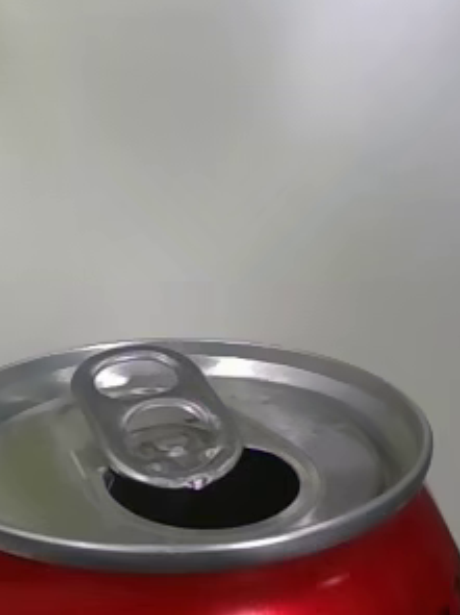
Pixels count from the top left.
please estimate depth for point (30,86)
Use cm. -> 46.3 cm.
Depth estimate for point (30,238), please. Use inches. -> 16.8 in.
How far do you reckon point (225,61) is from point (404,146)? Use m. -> 0.117 m.
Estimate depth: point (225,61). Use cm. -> 50.2 cm.
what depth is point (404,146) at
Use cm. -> 51.1 cm.
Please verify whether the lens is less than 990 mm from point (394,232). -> Yes.
